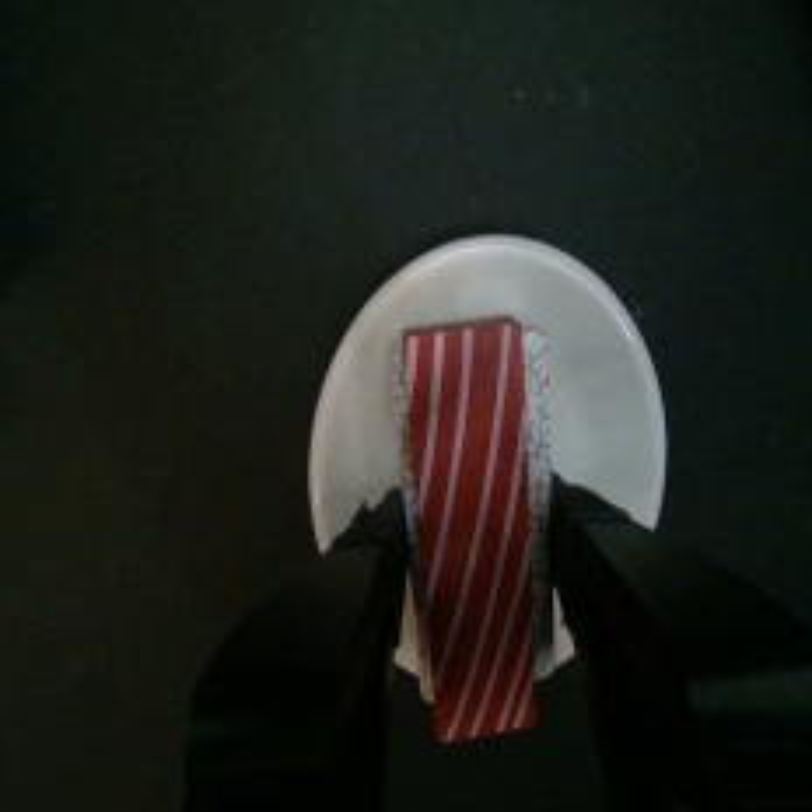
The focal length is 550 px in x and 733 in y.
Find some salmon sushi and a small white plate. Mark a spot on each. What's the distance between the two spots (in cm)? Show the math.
Salmon sushi: pixel (477, 526), depth ~ 12.5 cm
Small white plate: pixel (596, 386), depth ~ 15.4 cm
Difference in the image plane ~ 4.4 cm
Depth difference = 15.4 - 12.5 = 2.9 cm
Straight-line distance = sqrt(difference in the image plane**2 + depth difference**2) = sqrt(4.4**2 + 2.9**2) = 5.3 cm
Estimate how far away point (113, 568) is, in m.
0.162
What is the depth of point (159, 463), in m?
0.158
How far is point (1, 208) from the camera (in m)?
0.141
